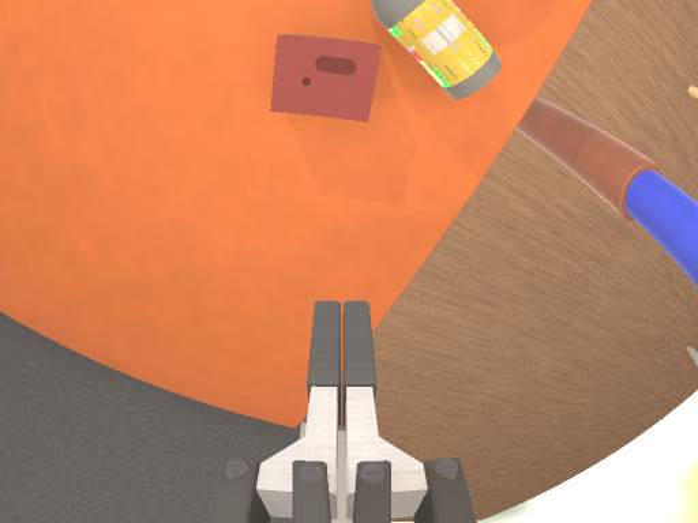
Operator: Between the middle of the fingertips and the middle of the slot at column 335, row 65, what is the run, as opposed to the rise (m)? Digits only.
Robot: 0.061
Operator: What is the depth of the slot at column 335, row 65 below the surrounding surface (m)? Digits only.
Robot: 0.010
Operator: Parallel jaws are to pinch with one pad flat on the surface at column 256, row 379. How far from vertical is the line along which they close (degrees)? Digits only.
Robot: 0
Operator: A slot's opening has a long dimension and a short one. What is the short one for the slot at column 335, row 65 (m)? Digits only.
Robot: 0.014
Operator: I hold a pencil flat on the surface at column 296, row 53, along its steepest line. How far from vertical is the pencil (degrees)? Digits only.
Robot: 90
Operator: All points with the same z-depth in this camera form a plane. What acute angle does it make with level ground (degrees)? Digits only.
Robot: 37
